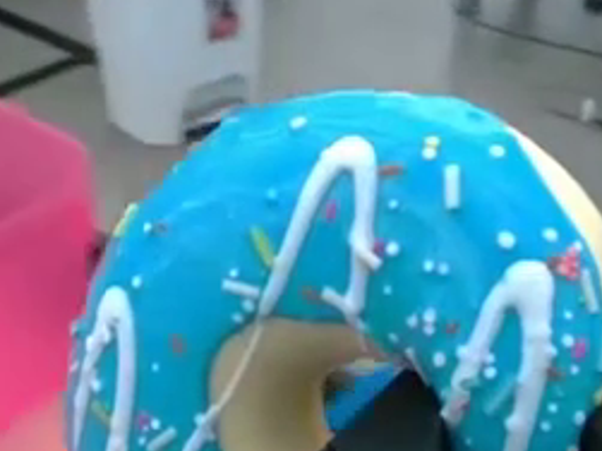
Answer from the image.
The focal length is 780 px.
**What depth would a depth sensor at the camera report for the blue-iced donut at (341, 320) (centimeters)? A rough figure will do. Say it as you would aloud.**
nine centimetres

**Check whether the distance from the camera to point (200, 413) exceeds 13 centimetres. Return a boolean.**
false

**Is point (133, 111) further away from the camera than point (432, 34)? Return a boolean.**
false

**How far is point (329, 291) from me, looking through this camera (centimeters)? A rough figure will do. Say it as you would aloud.**
nine centimetres

**i need the depth for point (492, 104)
[centimeters] A rough figure will do. Say it as you would aloud.**
two hundred ten centimetres

**distance from point (329, 291) to point (492, 104) (centimeters)? A rough figure will do. Say it as you would aloud.**
two hundred ten centimetres

**How far is point (200, 413) from point (133, 111) (centimeters)? A rough figure will do. Say it as you would aloud.**
one hundred eighty centimetres

**Of point (298, 46) and point (229, 277), which one is farther from the camera?**
point (298, 46)

